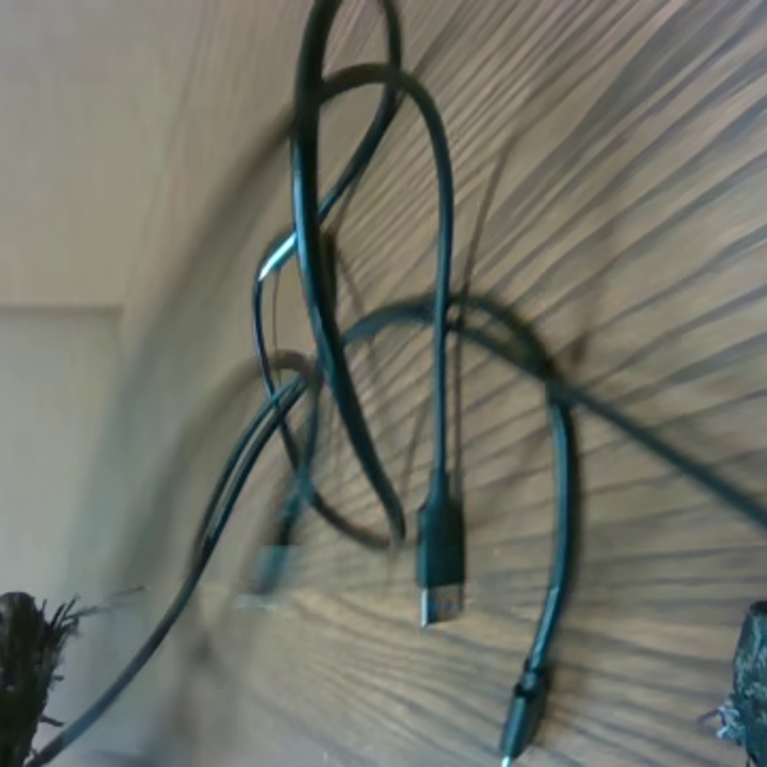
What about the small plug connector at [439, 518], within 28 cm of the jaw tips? yes
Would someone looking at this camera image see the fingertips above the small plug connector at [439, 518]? no
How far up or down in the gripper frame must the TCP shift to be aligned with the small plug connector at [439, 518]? down: 6.2 cm
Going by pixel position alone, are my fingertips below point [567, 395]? yes
